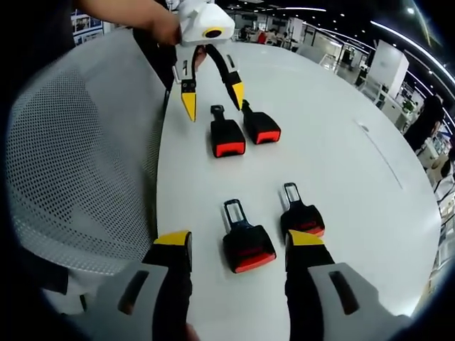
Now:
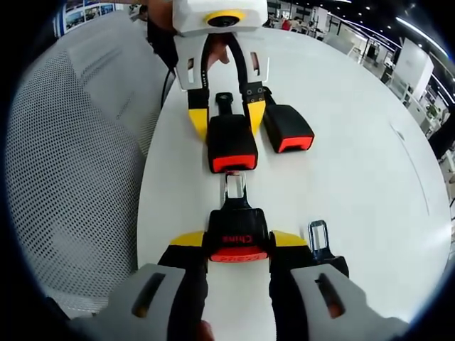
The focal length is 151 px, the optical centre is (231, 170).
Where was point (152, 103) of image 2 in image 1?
[156, 113]
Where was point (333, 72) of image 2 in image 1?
[302, 81]
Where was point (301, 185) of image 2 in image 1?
[274, 164]
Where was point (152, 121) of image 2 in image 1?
[157, 127]
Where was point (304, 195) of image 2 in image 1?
[278, 170]
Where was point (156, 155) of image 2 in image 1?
[167, 151]
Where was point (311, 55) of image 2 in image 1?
[284, 67]
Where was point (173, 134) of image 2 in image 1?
[179, 136]
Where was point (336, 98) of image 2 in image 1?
[303, 103]
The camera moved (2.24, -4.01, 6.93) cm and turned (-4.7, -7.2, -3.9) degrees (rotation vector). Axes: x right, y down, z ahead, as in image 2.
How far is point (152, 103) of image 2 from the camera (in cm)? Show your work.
Same point in image 1: (156, 113)
Lens distortion: too large to triangulate
Depth by eye ≈ 22.9 cm
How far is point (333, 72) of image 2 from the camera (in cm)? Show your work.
Same point in image 1: (302, 81)
Lens distortion: too large to triangulate
Depth by eye ≈ 34.8 cm
